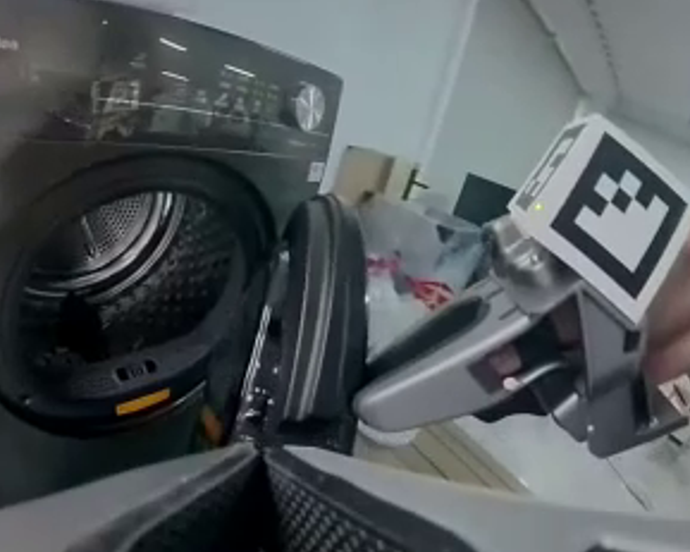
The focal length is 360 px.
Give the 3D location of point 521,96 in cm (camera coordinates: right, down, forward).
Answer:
(171.7, -165.5, 318.4)

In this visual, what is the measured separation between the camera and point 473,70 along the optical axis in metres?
2.421

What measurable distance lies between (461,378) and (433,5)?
2.131 meters

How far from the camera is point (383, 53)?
1.584 meters

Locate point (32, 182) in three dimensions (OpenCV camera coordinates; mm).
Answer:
(-298, -94, 262)

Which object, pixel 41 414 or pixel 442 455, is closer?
pixel 41 414

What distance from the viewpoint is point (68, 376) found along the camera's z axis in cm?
43.2

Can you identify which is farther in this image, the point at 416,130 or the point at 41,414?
the point at 416,130

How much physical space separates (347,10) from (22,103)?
1495 millimetres

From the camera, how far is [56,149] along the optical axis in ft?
0.872

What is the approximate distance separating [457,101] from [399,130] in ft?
2.733

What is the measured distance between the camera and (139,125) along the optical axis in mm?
322

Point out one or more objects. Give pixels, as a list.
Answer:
- drum (99,256)

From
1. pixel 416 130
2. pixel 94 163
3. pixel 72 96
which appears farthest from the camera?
pixel 416 130

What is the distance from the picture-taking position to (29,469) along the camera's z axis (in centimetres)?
39.6

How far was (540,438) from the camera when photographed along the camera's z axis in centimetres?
192.0

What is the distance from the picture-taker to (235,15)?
103.5cm

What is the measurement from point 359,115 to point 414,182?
50.7cm
